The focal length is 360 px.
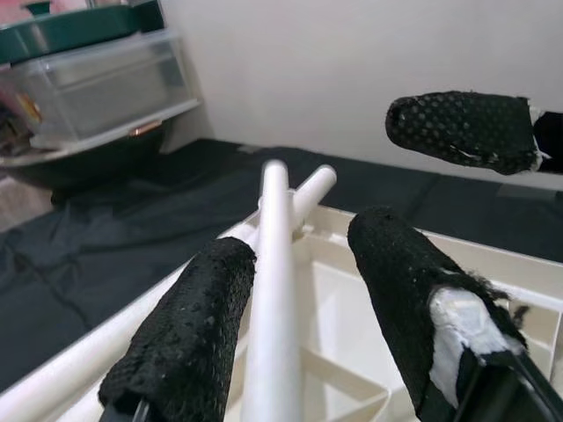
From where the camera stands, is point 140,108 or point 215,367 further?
point 140,108

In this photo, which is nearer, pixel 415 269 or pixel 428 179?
pixel 415 269

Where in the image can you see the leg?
(274, 300)

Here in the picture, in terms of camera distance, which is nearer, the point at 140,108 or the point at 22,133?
the point at 140,108

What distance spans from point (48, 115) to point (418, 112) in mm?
698

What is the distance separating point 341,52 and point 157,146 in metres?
0.401

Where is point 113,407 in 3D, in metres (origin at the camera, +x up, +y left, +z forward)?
(-0.029, 0.026, 0.054)

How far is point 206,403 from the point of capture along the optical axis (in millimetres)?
61

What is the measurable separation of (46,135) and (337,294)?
0.676 metres

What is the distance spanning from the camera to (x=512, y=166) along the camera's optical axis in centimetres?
14.5

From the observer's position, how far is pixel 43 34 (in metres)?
0.546

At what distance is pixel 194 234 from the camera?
0.474 meters

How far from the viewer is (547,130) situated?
0.143 metres

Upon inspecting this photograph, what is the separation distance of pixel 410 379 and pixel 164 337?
4.8 cm

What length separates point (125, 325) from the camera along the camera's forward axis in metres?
0.285

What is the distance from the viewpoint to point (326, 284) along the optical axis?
344 millimetres

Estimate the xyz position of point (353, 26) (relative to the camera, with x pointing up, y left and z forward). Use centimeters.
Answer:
(27.0, -9.6, 49.8)

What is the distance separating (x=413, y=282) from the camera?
69mm
